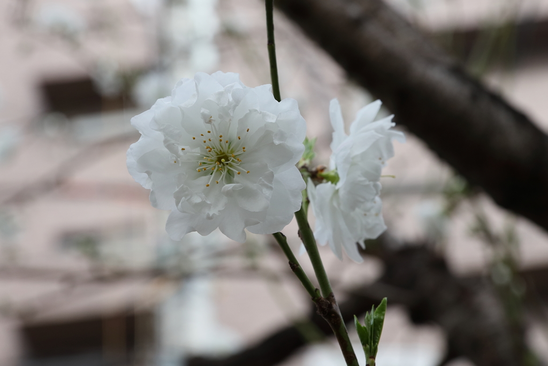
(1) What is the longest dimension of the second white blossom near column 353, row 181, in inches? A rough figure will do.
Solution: 2 inches
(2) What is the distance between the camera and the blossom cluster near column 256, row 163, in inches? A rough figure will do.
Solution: 7 inches
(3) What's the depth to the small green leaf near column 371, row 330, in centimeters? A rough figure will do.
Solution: 17 centimeters
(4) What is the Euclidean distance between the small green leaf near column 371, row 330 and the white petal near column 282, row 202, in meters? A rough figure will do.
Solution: 0.04 meters
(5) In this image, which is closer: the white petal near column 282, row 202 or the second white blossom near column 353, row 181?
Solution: The white petal
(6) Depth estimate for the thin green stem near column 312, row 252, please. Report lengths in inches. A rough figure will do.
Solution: 6 inches
